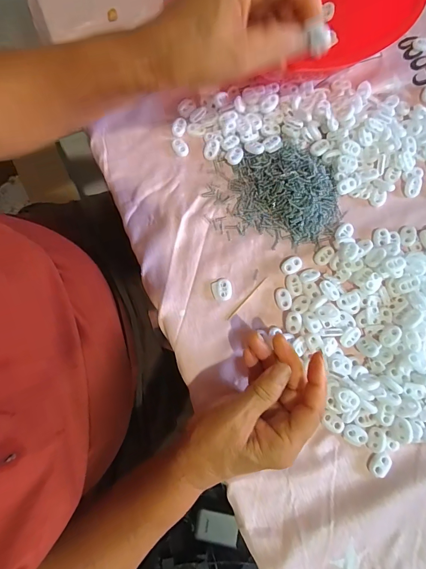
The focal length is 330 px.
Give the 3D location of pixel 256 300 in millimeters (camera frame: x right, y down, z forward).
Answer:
(45, 17, 343)

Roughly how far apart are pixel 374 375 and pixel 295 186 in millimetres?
201

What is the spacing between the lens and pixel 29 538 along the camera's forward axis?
21.0 cm

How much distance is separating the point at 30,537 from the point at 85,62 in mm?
332

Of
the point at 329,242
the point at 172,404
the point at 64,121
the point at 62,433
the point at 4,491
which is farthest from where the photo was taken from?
the point at 172,404

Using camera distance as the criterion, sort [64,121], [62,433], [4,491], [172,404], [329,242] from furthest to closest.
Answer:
1. [172,404]
2. [329,242]
3. [64,121]
4. [62,433]
5. [4,491]

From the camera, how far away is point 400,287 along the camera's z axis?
1.069ft

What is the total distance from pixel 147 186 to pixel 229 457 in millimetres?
277

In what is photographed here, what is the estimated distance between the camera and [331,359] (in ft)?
1.035

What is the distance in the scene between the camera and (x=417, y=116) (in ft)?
1.188

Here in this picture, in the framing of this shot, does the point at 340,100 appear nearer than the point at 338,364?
No

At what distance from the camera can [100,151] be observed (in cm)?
37.7

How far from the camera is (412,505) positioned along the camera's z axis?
299 mm

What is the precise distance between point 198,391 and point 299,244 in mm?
183

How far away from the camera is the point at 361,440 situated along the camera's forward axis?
30.6 centimetres

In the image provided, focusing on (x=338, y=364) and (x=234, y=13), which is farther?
(x=338, y=364)

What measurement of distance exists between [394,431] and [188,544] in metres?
0.460

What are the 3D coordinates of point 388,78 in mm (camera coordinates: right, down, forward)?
(205, -240, 388)

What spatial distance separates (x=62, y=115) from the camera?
28.8 centimetres

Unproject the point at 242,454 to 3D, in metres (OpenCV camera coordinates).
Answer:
(0.022, 0.128, 0.250)

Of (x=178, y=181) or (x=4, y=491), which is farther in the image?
(x=178, y=181)

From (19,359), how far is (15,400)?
0.027 meters

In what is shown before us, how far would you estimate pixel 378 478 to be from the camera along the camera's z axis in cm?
30.2
